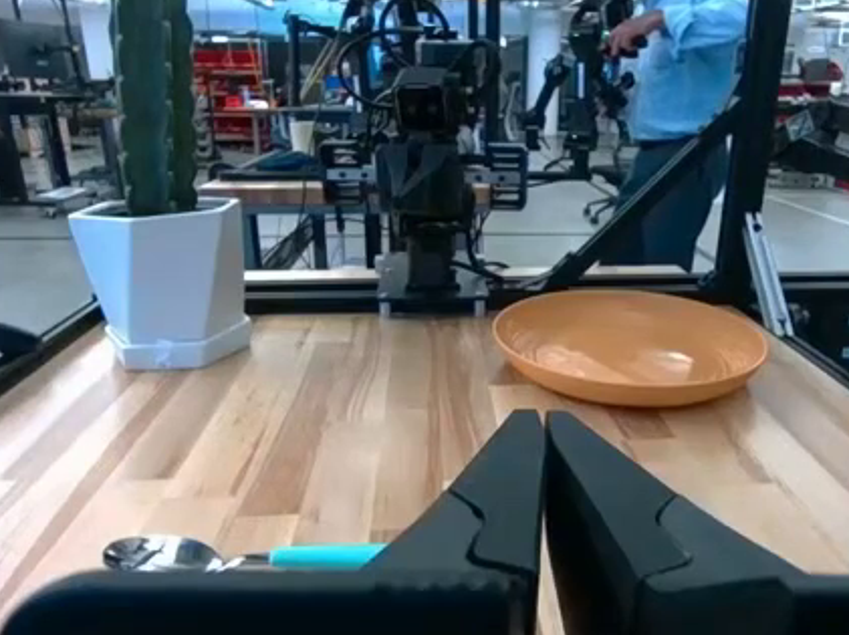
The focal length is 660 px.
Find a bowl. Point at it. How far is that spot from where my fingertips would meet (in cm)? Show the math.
Where the fingertips would meet: pixel (553, 444), depth: about 11.0 cm
Bowl: pixel (616, 345), depth: about 68.3 cm
Ahead = object depth - fingertip depth = 68.3 - 11.0 = 57.3 cm
Right of the fingertips: about 11.8 cm
Down from the fingertips: about -0.3 cm
Straight-line distance = sqrt(ahead^2 + right^2 + down^2) = sqrt(57.3^2 + 11.8^2 + (-0.3)^2) = 58.5 cm
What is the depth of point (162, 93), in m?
0.573
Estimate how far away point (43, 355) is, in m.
0.615
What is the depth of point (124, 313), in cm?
59.5
